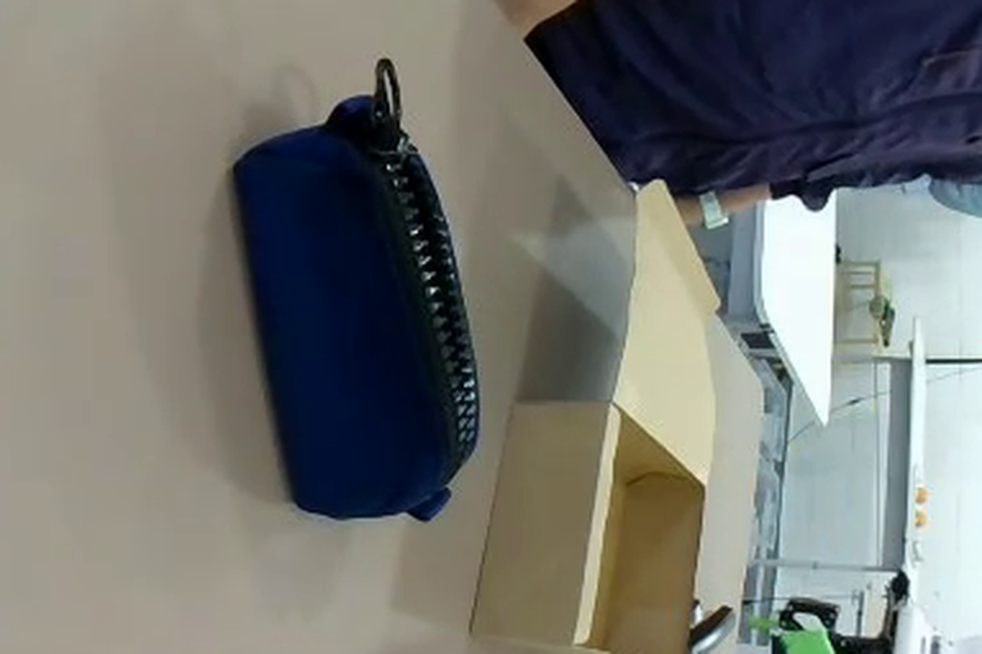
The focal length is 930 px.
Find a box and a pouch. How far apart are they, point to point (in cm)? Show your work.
Box: pixel (552, 529), depth ≈ 66.5 cm
Pouch: pixel (352, 324), depth ≈ 46.1 cm
Gap across the image ≈ 17.0 cm
Depth gap = 66.5 - 46.1 = 20.4 cm
Distance = √(gap across the image² + depth gap²) = √(17.0² + 20.4²) = 26.6 cm
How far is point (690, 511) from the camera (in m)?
0.868
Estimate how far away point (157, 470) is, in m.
0.426
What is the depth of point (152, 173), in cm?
41.6
